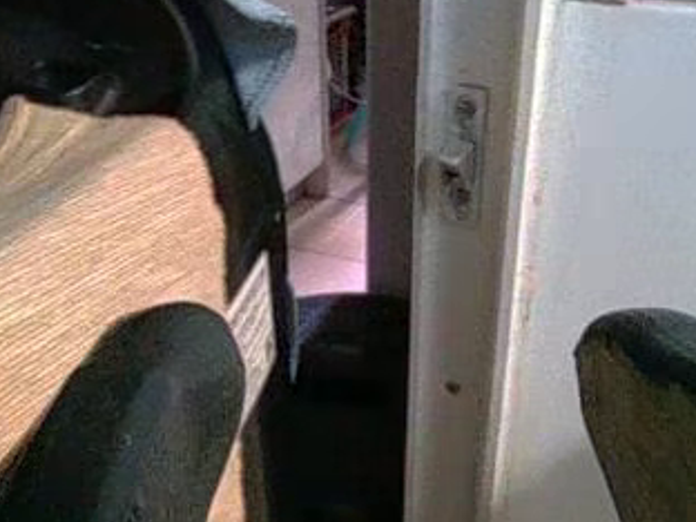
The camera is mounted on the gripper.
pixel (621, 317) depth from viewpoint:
9.8 cm
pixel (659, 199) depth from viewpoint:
35.1 cm
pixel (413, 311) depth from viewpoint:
41.6 cm
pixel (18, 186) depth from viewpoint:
23.2 cm
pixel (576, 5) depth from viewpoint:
32.8 cm
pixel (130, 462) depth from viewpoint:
7.0 cm
